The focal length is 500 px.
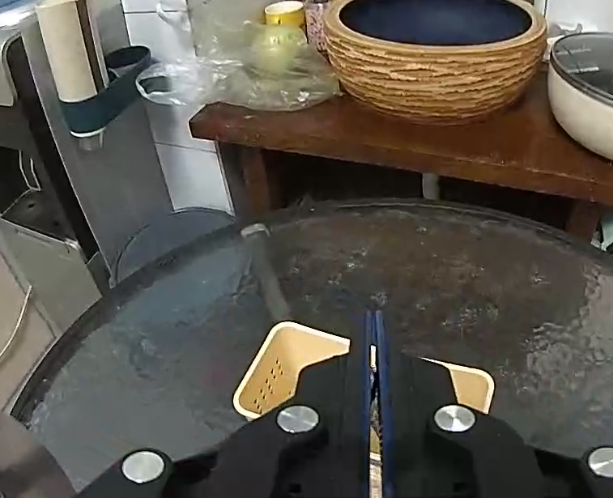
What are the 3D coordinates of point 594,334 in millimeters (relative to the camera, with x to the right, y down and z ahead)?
(300, 98, 460)

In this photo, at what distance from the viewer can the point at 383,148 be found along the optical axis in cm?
74.4

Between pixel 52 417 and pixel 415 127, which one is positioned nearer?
pixel 52 417

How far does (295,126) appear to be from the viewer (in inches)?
31.98

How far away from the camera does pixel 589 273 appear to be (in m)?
0.518

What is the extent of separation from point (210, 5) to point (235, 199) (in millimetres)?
415

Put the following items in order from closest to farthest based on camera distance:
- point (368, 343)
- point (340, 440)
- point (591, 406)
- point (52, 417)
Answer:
point (340, 440) < point (368, 343) < point (591, 406) < point (52, 417)

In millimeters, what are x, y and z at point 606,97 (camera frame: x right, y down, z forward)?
(407, -200, 566)

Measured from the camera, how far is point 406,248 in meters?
0.589

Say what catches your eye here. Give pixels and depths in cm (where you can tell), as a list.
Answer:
- woven basin [435,49]: 64.6 cm
- water dispenser [6,9]

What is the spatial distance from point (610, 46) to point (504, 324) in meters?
0.530

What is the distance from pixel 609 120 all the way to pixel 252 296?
0.530 m

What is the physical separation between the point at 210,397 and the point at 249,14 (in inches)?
31.29

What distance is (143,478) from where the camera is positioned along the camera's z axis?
0.070 metres

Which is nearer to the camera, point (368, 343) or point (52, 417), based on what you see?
point (368, 343)

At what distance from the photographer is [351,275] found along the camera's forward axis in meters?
0.569

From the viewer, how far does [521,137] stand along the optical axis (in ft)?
2.359

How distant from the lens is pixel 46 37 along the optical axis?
0.650 meters
